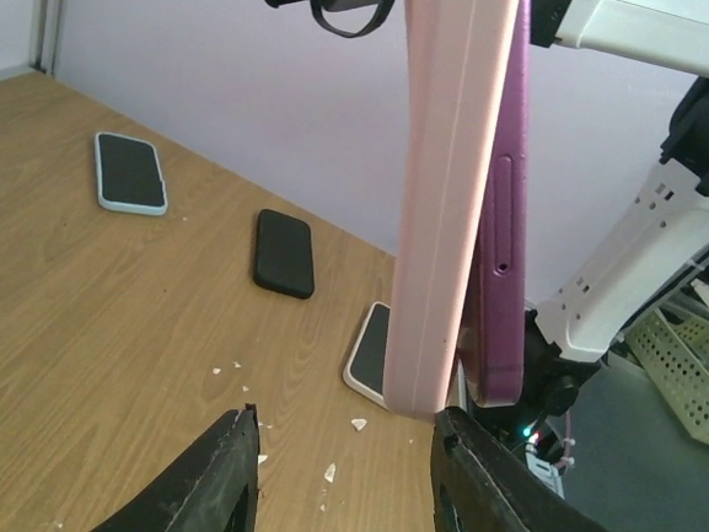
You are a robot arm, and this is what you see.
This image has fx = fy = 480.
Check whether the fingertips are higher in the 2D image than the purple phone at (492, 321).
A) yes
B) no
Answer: B
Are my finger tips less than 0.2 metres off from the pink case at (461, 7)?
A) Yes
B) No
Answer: A
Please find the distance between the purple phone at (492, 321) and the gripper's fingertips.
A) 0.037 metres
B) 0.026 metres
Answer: A
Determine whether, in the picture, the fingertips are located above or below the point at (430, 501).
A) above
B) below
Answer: A
